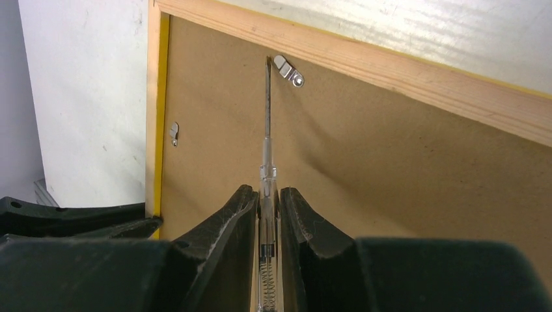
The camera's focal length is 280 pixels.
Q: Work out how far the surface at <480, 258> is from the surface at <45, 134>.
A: 61 cm.
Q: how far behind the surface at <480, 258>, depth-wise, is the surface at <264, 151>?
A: 11 cm.
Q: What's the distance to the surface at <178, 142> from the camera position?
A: 25 cm.
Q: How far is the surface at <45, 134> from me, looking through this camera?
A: 48 cm.
